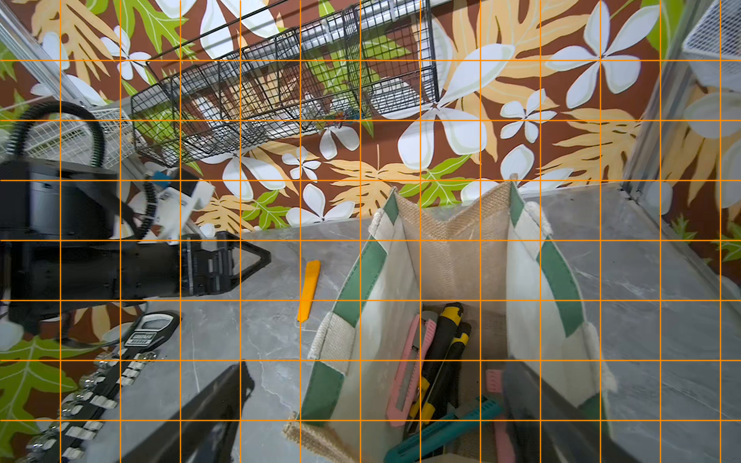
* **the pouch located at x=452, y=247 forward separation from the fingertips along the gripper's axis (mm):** 186
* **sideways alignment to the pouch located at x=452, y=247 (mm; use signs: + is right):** +90
